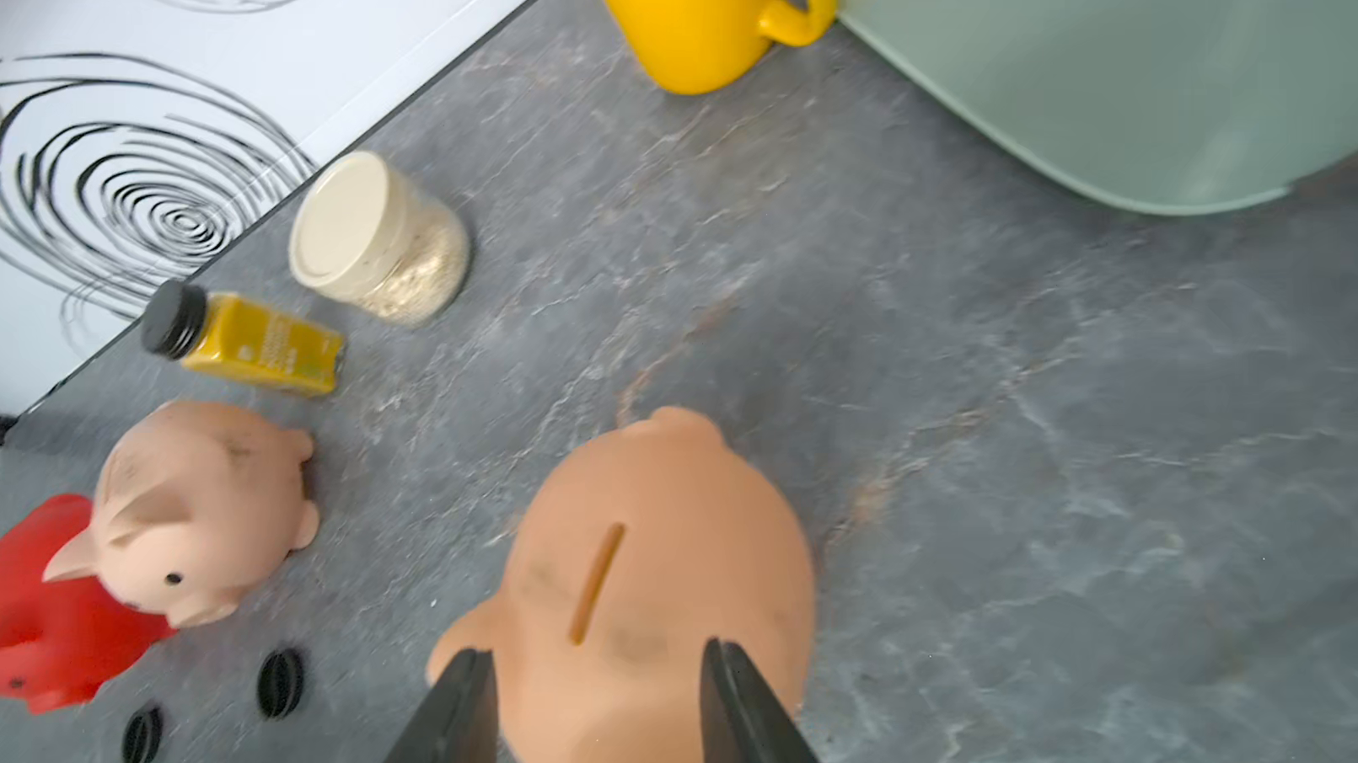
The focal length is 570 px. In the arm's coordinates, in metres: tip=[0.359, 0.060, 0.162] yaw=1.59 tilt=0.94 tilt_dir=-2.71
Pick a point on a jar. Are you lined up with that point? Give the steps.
Jar: pixel (378, 252)
Where the gripper would land if lowered straight down: (789, 625)
Gap right in the picture ≈ -0.180 m
Gap up in the picture ≈ 0.167 m
Picture right, in the arm's axes = (cos(yaw), sin(yaw)) = (cos(1.59), sin(1.59)) = (-0.019, 1.000)
Picture up, in the arm's axes = (-sin(yaw), cos(yaw)) = (-1.000, -0.019)
Move = gap right * picture right + gap up * picture up = -0.180 * (-0.019, 1.000) + 0.167 * (-1.000, -0.019) = (-0.164, -0.183) m
Target = tip + move = (0.359, 0.060) + (-0.164, -0.183) = (0.195, -0.123) m
Distance to move = sqrt((-0.164)^2 + (-0.183)^2) = 0.246 m
Lined up (within 0.02 m)? 0.246 >= 0.02, so no
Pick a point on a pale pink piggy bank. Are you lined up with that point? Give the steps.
Pale pink piggy bank: pixel (204, 511)
Where the gripper would land if lowered straight down: (789, 625)
Gap right in the picture ≈ -0.281 m
Gap up in the picture ≈ 0.045 m
Picture right, in the arm's axes = (cos(yaw), sin(yaw)) = (cos(1.59), sin(1.59)) = (-0.019, 1.000)
Picture up, in the arm's axes = (-sin(yaw), cos(yaw)) = (-1.000, -0.019)
Move = gap right * picture right + gap up * picture up = -0.281 * (-0.019, 1.000) + 0.045 * (-1.000, -0.019) = (-0.040, -0.282) m
Target = tip + move = (0.359, 0.060) + (-0.040, -0.282) = (0.319, -0.222) m
Distance to move = sqrt((-0.040)^2 + (-0.282)^2) = 0.285 m
Lined up (within 0.02 m)? 0.285 >= 0.02, so no
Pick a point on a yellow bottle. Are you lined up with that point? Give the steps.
Yellow bottle: pixel (233, 339)
Where the gripper would land if lowered straight down: (789, 625)
Gap right in the picture ≈ -0.285 m
Gap up in the picture ≈ 0.137 m
Picture right, in the arm's axes = (cos(yaw), sin(yaw)) = (cos(1.59), sin(1.59)) = (-0.019, 1.000)
Picture up, in the arm's axes = (-sin(yaw), cos(yaw)) = (-1.000, -0.019)
Move = gap right * picture right + gap up * picture up = -0.285 * (-0.019, 1.000) + 0.137 * (-1.000, -0.019) = (-0.132, -0.288) m
Target = tip + move = (0.359, 0.060) + (-0.132, -0.288) = (0.227, -0.228) m
Distance to move = sqrt((-0.132)^2 + (-0.288)^2) = 0.317 m
Lined up (within 0.02 m)? 0.317 >= 0.02, so no
